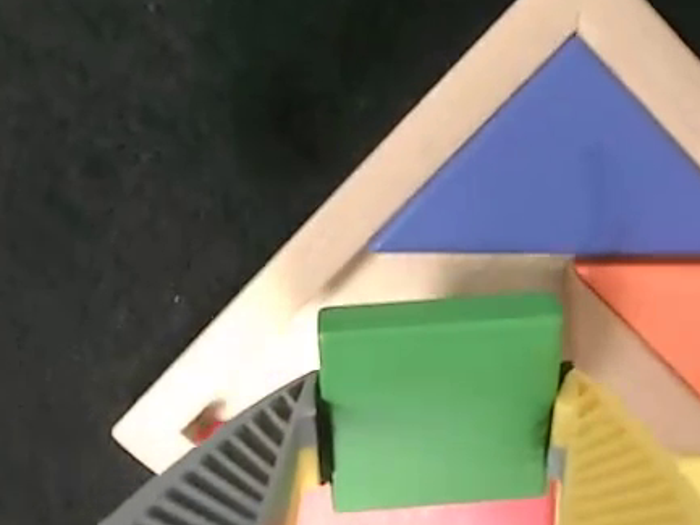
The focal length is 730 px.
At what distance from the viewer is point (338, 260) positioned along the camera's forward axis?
0.129 metres

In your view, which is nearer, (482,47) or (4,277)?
(482,47)

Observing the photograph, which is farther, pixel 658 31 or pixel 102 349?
pixel 102 349

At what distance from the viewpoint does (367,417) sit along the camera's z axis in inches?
4.51

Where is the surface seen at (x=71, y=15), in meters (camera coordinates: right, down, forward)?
(-0.046, -0.041, 0.125)

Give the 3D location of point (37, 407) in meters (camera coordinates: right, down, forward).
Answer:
(-0.062, 0.029, 0.147)

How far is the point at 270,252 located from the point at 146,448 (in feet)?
0.149

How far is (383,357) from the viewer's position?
0.361ft

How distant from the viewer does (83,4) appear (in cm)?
12.5

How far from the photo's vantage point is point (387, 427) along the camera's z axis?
0.378 ft

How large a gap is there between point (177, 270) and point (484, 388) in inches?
2.37

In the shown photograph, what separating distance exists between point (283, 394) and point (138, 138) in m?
0.052

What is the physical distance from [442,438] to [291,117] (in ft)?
0.194

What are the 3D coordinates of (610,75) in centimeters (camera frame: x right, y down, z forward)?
(4.0, -2.9, 11.4)

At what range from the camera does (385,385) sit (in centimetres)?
11.2

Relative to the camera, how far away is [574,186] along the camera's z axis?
4.71 inches

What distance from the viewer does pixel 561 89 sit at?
0.115 m

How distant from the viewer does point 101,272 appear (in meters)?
0.138

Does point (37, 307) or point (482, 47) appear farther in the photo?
point (37, 307)

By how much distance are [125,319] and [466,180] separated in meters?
0.069
